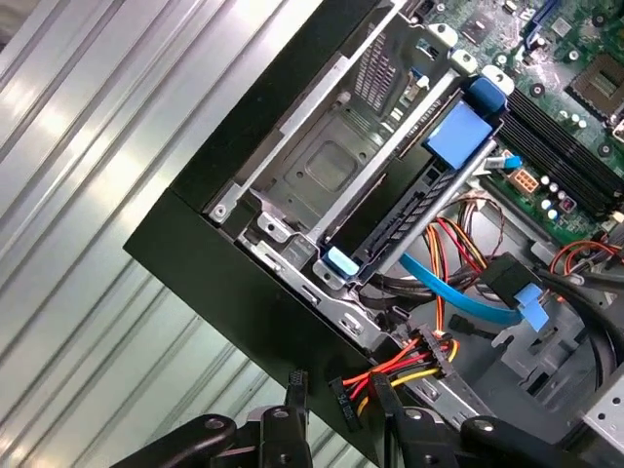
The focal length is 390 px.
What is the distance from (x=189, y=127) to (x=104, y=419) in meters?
0.285

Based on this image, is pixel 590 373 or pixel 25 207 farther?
pixel 25 207

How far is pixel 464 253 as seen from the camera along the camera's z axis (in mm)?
273

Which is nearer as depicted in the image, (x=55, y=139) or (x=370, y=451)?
(x=370, y=451)

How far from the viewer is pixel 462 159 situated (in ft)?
0.605

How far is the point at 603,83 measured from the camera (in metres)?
0.315

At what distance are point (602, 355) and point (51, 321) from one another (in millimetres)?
437

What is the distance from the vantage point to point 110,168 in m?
0.353

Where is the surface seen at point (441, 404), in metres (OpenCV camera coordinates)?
(0.059, 0.076, 0.176)

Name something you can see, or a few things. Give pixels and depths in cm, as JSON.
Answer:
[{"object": "drive cage", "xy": [331, 166], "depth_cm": 34.0}]

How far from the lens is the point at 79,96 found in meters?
0.351

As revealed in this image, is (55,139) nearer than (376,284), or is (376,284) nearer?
(376,284)

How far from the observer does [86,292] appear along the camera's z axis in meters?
0.357

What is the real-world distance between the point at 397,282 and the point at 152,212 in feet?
0.562

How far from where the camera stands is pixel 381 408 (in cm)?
11.8

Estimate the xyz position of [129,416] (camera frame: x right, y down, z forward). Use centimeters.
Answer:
(-17.2, 16.7, 35.8)

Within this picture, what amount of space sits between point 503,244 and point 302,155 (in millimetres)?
192

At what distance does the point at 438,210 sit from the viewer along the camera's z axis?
0.195 m
